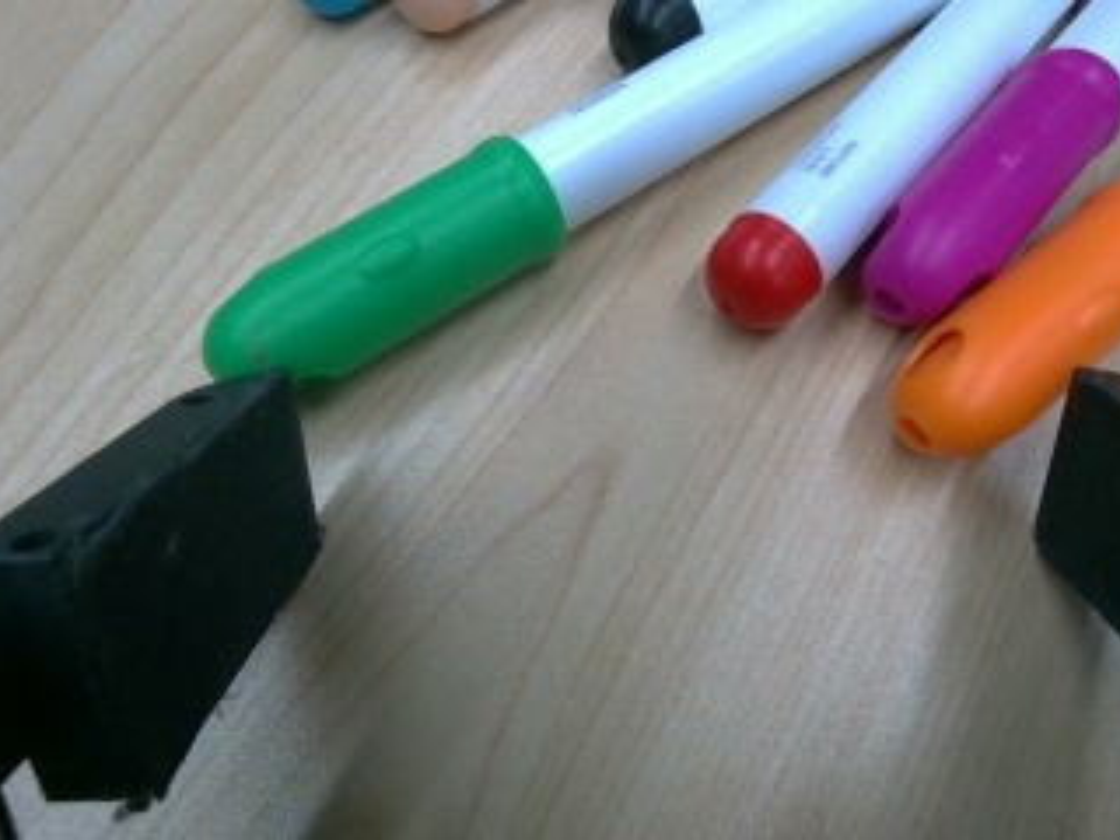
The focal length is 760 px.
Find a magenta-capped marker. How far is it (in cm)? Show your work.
Pixel: (967, 215)
Edges: (983, 105), (1071, 180)
Apparent size = √((1071 − 983)² + (180 − 105)²) = 116 px
Actual size ≈ 1.6 cm
Depth = focal length × actual size / apparent size = 760 × 1.6 / 116 = 10.5 cm
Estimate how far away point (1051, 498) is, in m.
0.087
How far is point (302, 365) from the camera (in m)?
0.092
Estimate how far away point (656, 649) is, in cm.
9.1
